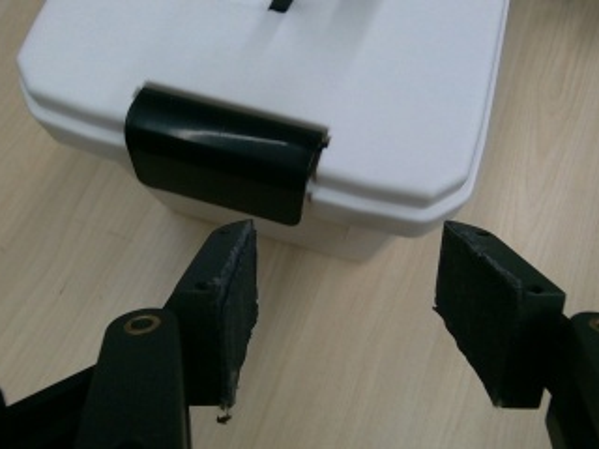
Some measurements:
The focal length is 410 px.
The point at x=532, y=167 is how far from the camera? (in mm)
293 mm

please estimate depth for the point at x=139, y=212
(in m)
0.286 m

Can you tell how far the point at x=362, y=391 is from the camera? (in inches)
9.8 in

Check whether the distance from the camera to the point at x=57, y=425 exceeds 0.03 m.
yes

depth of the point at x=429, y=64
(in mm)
150 mm

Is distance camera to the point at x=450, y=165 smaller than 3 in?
no

